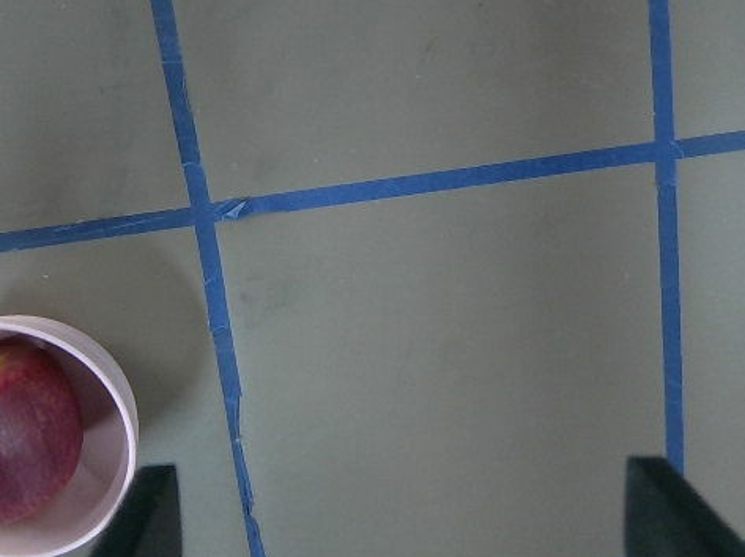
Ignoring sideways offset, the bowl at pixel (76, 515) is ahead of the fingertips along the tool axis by 0.182 meters.
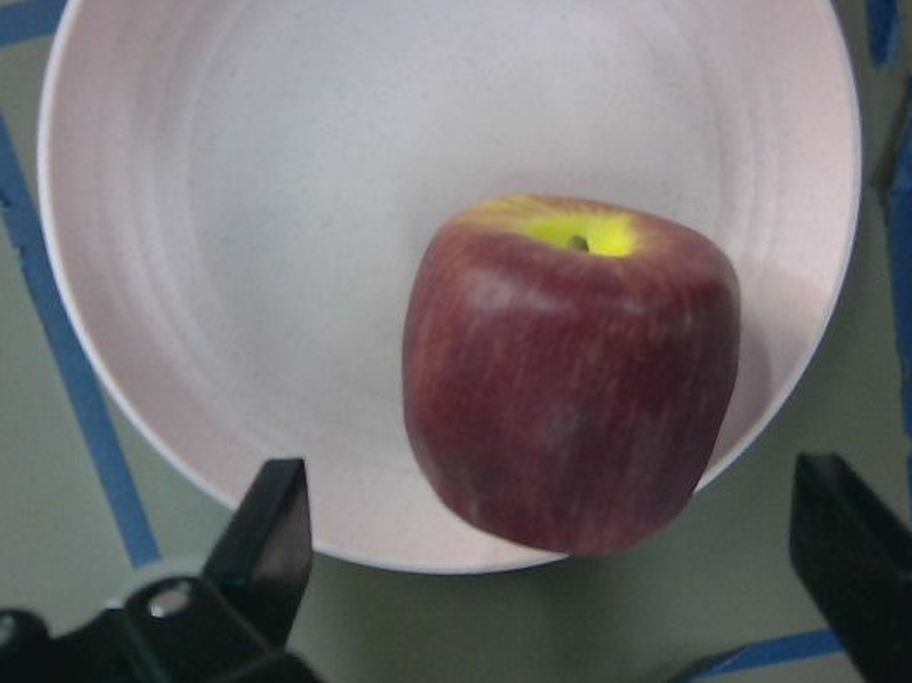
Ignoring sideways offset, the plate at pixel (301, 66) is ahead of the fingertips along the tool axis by 0.065 meters.
